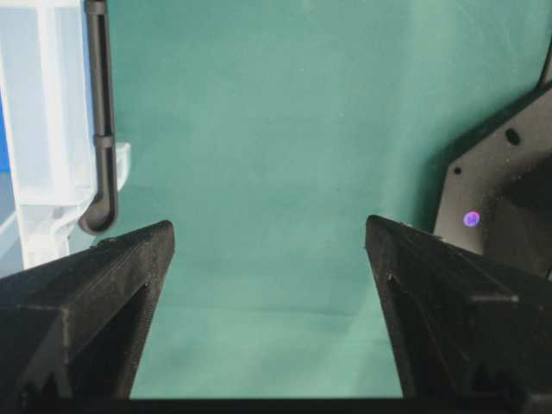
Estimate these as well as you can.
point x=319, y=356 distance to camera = 44.4cm
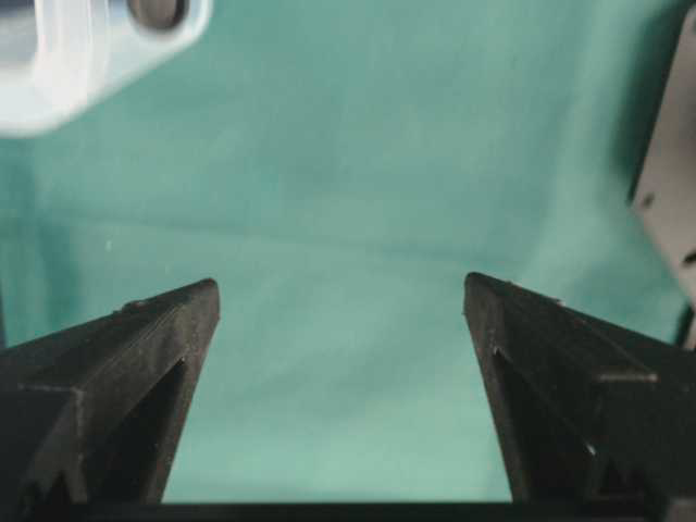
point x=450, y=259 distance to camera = 37.6cm
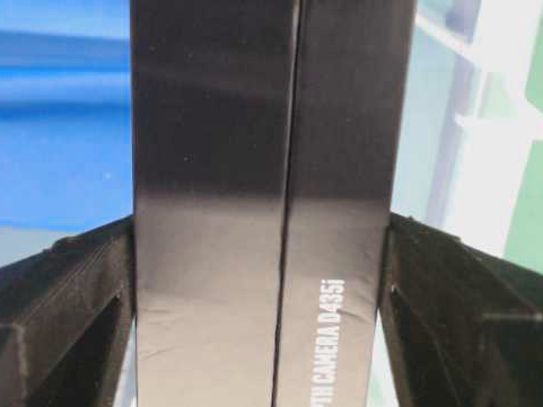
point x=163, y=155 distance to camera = 13.1cm
